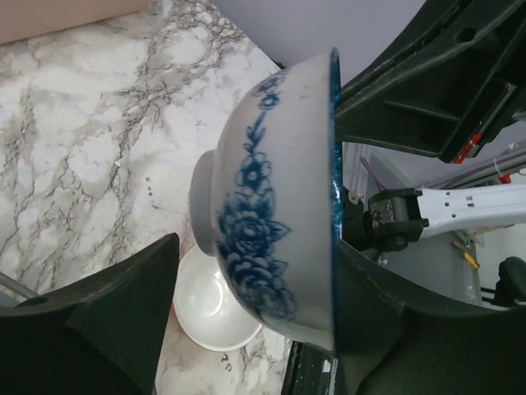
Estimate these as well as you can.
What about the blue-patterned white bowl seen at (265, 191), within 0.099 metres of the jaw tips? Yes
